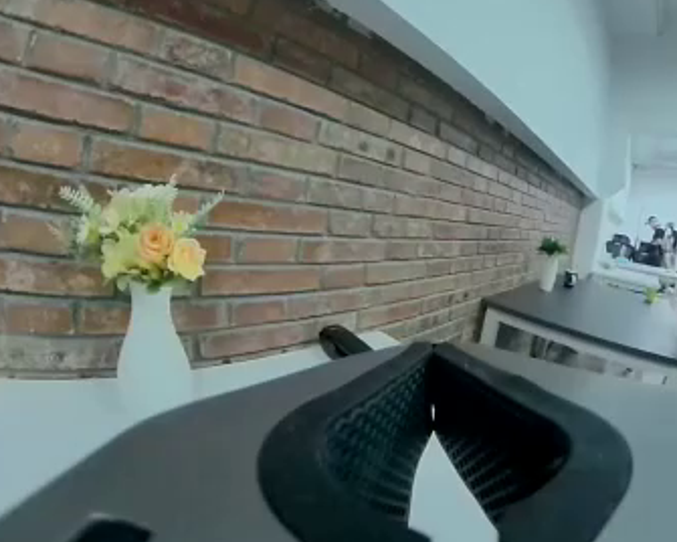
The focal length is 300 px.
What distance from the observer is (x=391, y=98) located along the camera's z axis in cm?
60.4

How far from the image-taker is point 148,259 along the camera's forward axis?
1.018 feet

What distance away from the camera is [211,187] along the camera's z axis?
47.2 cm

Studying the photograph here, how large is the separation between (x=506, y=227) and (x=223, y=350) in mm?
1095

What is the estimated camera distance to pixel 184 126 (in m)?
0.417

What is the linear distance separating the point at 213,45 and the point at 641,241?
5.237 metres

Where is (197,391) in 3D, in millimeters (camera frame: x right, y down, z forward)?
(-227, 194, 495)

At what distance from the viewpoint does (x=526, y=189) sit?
1.165m

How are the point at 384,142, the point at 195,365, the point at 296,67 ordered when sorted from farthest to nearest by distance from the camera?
1. the point at 384,142
2. the point at 195,365
3. the point at 296,67

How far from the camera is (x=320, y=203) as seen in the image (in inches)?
23.32

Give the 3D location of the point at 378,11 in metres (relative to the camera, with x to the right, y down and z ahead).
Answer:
(0.044, -0.438, 0.402)

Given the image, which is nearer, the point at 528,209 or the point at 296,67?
the point at 296,67

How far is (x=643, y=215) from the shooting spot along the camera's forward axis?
300.1cm

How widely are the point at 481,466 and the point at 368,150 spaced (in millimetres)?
622

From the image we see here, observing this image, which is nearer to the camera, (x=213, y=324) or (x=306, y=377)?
(x=306, y=377)

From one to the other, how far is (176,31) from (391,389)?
1.704 ft

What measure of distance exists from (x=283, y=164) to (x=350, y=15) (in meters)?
0.303

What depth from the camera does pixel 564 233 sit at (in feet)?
5.770

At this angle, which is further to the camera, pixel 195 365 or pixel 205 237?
pixel 195 365

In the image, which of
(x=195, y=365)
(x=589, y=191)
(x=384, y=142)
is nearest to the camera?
(x=195, y=365)

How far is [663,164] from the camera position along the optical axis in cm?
262.3

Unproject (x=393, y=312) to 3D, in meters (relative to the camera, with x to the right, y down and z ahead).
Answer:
(0.141, 0.112, 0.816)

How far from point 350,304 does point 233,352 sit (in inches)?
10.59
